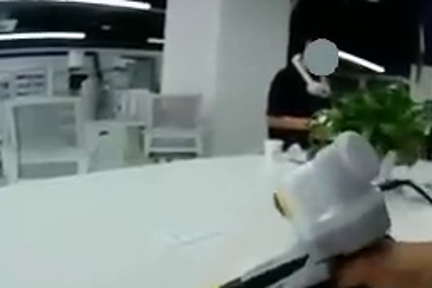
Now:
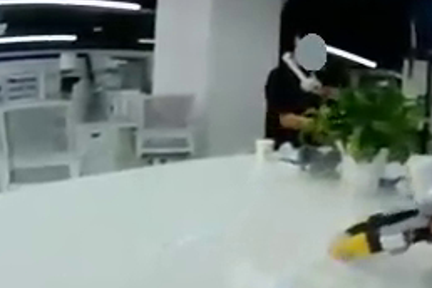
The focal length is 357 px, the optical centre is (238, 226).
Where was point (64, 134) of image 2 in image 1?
[73, 131]
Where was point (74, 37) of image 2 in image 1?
[83, 35]
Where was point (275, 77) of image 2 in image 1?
[280, 80]
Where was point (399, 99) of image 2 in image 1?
[407, 103]
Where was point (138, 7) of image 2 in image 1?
[148, 7]
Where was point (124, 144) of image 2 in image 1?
[132, 143]
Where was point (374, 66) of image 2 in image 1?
[382, 70]
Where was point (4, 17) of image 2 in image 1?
[13, 13]
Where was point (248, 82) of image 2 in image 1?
[255, 84]
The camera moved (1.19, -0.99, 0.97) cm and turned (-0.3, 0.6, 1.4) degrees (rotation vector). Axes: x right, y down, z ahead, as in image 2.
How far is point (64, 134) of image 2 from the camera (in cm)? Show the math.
Same point in image 1: (73, 131)
Lens distortion: too large to triangulate
Estimated depth ~ 180.2 cm
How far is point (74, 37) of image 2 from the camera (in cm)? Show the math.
Same point in image 1: (83, 35)
Lens distortion: too large to triangulate
Estimated depth ~ 567.5 cm
